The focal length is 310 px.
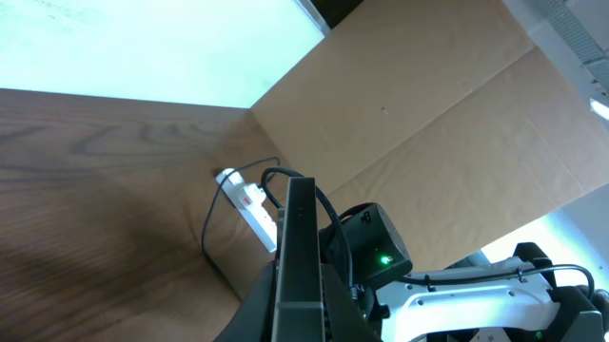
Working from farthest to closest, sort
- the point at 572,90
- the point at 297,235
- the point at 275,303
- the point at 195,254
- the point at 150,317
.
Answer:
the point at 572,90, the point at 195,254, the point at 150,317, the point at 297,235, the point at 275,303

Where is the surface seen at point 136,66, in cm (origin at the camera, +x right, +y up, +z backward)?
(-30.1, 18.6, -54.1)

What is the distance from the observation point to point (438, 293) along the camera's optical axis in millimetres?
315

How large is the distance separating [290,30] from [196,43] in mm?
296

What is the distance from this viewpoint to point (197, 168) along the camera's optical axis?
2.124 feet

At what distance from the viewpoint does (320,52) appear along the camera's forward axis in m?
0.995

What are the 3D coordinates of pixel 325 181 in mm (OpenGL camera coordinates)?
(62, -35, -1034)

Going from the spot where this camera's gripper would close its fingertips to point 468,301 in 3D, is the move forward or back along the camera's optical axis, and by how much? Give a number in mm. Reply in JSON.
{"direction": "forward", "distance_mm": 211}

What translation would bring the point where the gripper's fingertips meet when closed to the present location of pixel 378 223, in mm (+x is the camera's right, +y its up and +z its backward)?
(63, -12, -174)

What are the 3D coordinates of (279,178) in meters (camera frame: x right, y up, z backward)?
(-0.086, -0.021, -0.954)

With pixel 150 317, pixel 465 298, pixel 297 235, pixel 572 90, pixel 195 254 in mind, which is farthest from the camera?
pixel 572 90

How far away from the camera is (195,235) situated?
52.5 cm

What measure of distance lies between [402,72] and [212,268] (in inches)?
29.52

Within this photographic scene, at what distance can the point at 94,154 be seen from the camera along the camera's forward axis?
0.460 m

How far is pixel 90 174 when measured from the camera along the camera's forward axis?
43.5cm

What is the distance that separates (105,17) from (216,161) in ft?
1.191

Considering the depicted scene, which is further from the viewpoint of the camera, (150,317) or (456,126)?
(456,126)

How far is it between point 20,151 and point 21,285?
0.173 meters

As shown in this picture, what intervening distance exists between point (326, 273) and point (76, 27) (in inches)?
19.45

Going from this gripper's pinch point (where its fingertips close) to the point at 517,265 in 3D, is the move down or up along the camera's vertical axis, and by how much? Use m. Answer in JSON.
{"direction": "down", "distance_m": 0.070}

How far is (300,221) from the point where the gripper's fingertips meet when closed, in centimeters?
1.8

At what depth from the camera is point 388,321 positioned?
0.982ft

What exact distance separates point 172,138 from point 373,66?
62.0cm

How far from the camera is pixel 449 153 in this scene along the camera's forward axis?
90.9cm

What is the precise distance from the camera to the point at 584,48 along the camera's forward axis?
9.098 feet

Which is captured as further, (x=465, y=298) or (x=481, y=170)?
(x=481, y=170)

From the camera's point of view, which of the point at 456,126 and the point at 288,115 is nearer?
the point at 456,126
